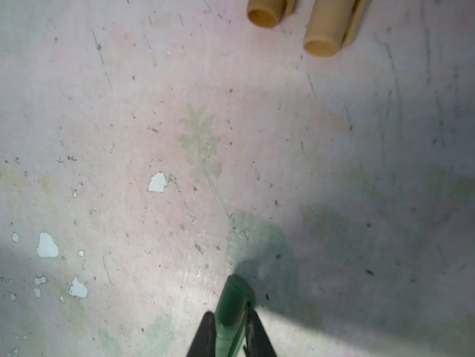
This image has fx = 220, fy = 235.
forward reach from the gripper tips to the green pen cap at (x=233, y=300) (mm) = 9
